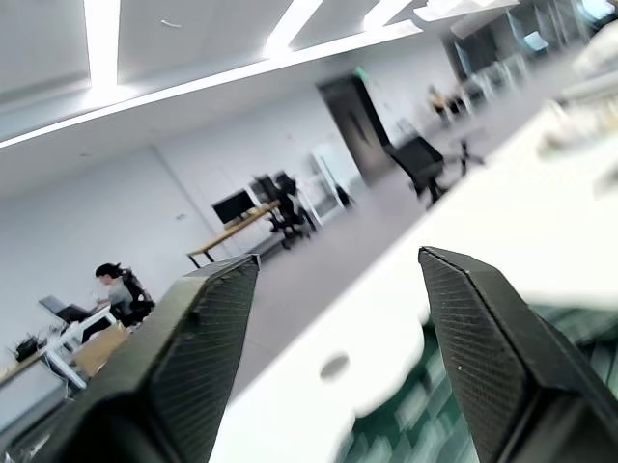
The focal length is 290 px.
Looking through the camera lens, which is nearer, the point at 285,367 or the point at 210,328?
the point at 210,328

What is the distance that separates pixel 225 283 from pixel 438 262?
5.9 centimetres

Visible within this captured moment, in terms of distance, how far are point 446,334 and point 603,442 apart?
42 mm

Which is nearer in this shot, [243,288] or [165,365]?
[165,365]

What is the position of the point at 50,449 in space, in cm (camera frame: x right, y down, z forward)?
(-4.3, 3.2, 4.6)

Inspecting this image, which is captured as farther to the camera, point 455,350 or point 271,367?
point 271,367

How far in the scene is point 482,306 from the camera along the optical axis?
0.062m

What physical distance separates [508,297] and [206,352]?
0.068 meters

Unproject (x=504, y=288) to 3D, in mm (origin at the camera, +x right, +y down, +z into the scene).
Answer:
(42, 9, 66)

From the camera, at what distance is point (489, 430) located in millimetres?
63

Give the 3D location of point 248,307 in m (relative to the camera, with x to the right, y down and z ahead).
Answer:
(-0.022, 0.019, 0.092)

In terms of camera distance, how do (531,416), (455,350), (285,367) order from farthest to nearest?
(285,367) > (455,350) > (531,416)

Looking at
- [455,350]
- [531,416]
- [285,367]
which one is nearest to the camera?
[531,416]

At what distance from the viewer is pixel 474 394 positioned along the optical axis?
70mm

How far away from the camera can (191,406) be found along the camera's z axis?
6.3 centimetres

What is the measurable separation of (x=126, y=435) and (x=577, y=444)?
0.253 feet

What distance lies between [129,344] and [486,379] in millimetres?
76

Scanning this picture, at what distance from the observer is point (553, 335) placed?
56mm

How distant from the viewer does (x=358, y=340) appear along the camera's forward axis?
1.651 ft

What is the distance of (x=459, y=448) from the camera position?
0.892ft

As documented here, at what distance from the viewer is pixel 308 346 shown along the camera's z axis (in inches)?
22.06

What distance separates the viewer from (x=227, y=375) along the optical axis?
7.7 cm
